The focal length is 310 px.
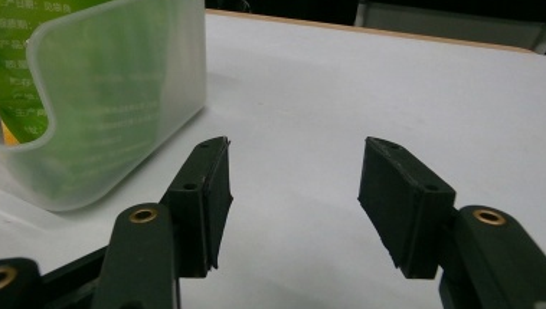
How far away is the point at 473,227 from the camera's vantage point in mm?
65

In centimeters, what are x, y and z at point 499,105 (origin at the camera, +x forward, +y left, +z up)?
(24.2, -17.5, 3.8)

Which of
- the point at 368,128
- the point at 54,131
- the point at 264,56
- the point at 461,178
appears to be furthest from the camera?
the point at 264,56

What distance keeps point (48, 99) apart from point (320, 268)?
127 mm

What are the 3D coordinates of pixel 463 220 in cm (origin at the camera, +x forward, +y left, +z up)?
(6.9, -4.2, -1.5)

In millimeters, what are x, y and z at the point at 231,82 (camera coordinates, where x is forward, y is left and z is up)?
(266, 36, 62)

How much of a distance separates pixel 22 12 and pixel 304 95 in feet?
0.606

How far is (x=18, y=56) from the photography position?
106mm

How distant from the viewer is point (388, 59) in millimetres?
305

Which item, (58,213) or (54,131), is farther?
(58,213)

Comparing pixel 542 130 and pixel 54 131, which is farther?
pixel 542 130

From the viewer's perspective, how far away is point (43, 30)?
10.3 centimetres

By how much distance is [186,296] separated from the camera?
0.126 m

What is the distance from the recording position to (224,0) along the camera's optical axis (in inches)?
67.55

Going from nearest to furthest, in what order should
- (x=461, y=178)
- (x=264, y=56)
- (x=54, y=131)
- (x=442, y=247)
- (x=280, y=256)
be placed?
1. (x=442, y=247)
2. (x=54, y=131)
3. (x=280, y=256)
4. (x=461, y=178)
5. (x=264, y=56)

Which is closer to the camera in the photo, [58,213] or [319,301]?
[319,301]

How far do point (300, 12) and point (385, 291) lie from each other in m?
1.620

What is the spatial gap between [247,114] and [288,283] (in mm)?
131

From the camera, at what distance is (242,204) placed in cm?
16.4

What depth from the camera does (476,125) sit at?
0.728 ft

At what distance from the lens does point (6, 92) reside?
112 mm

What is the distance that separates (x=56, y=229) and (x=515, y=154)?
0.866ft

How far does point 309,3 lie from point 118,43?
1603 millimetres
